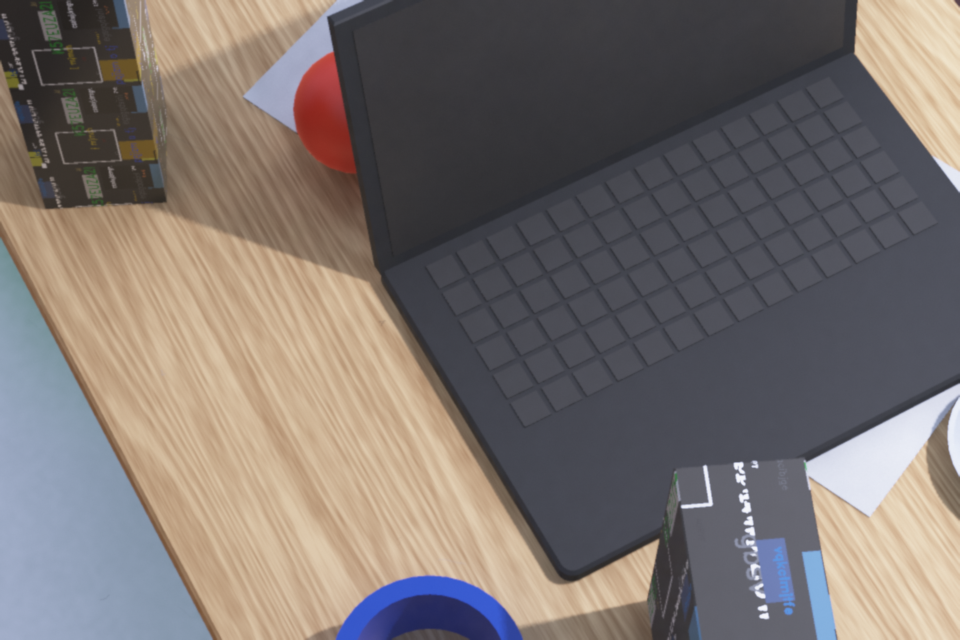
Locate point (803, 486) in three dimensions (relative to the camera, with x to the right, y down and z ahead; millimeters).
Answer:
(145, 75, 1025)

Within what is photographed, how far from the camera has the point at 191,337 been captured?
1.242 metres

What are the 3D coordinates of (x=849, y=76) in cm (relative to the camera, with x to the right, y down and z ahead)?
(21.3, -14.0, 131.3)

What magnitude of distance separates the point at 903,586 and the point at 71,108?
0.499 m

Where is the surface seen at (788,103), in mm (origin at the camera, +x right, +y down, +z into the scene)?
(176, -124, 1303)

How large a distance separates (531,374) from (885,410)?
0.189 m

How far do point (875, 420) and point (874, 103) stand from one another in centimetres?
20.1

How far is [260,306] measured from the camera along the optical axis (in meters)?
1.252

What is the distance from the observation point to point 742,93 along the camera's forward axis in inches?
51.04

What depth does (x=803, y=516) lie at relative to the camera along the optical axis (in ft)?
3.341

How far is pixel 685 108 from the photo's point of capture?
1.280m

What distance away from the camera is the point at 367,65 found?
1.131m

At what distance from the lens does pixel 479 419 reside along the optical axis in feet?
3.960

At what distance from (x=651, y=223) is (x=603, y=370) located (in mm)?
97

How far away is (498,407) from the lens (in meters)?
1.211

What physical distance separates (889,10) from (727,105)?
0.130 m

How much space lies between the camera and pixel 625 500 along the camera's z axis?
1.186m

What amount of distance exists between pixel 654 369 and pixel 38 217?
0.355 metres
